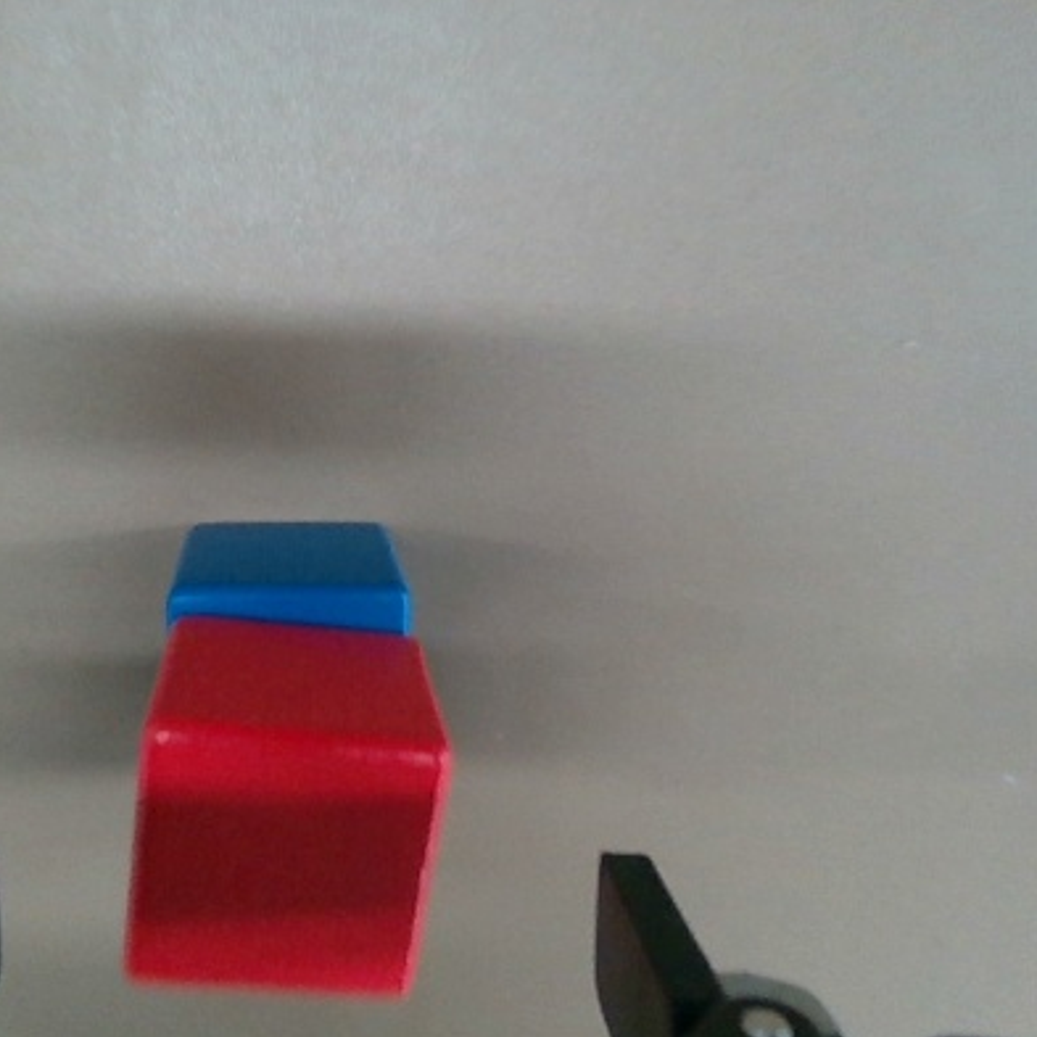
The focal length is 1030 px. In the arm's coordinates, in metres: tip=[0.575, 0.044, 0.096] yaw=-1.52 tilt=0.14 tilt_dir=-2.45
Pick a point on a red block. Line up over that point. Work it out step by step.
Red block: pixel (291, 800)
Going straight down, the gripper lands at: (305, 863)
Error right in the image ≈ -0.002 m
Error up in the image ≈ 0.011 m
Image right, in the arm's axes = (cos(yaw), sin(yaw)) = (cos(-1.52), sin(-1.52)) = (0.051, -0.999)
Image up, in the arm's axes = (-sin(yaw), cos(yaw)) = (0.999, 0.051)
Move = error right × image right + error up × image up = -0.002 × (0.051, -0.999) + 0.011 × (0.999, 0.051) = (0.011, 0.003) m
New position = tip + move = (0.575, 0.044) + (0.011, 0.003) = (0.586, 0.047) m
Distance to move = √(0.011² + 0.003²) = 0.011 m
Lined up before the move (within 0.02 m)? 0.011 < 0.02, so yes
